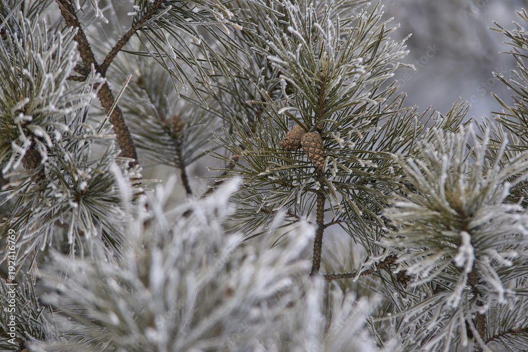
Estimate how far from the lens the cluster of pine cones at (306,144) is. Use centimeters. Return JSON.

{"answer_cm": 52.5}

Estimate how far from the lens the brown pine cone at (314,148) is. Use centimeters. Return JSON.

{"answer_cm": 52.4}

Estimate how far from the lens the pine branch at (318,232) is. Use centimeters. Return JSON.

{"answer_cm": 57.7}

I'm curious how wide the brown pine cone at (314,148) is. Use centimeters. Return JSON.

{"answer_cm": 2.0}

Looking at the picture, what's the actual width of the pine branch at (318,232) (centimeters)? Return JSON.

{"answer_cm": 0.8}

